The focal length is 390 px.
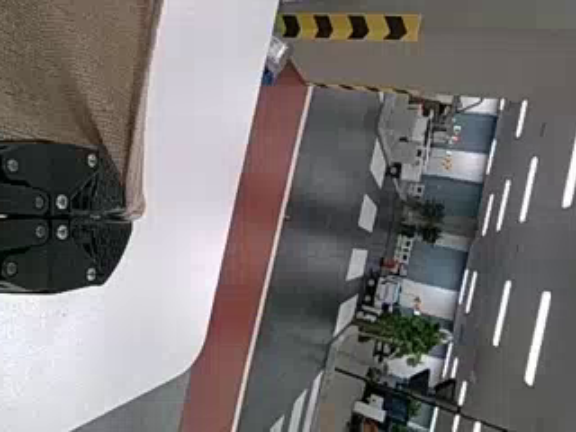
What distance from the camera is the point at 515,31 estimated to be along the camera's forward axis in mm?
1796

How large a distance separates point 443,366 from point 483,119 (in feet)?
24.51

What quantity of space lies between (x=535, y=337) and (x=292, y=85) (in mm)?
4835

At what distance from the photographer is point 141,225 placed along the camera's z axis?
318 mm

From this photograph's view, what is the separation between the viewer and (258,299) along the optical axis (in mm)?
3038

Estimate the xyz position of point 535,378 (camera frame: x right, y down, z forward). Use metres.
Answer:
(3.142, 2.080, 5.180)

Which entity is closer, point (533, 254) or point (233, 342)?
point (233, 342)

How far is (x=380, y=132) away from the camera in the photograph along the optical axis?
6.57 meters

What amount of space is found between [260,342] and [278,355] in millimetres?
593

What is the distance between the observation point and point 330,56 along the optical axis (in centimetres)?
237.1

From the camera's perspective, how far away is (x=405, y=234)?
13330 mm

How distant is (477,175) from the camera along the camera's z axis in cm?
1246.6

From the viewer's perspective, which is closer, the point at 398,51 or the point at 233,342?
the point at 398,51

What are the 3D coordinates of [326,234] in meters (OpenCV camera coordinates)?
(0.443, 0.223, 4.652)

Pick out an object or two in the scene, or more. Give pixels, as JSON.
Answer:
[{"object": "towel", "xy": [45, 72]}]

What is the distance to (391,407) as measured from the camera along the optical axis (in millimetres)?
11499

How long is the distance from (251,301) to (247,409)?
1.06 metres

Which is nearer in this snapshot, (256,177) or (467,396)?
(256,177)
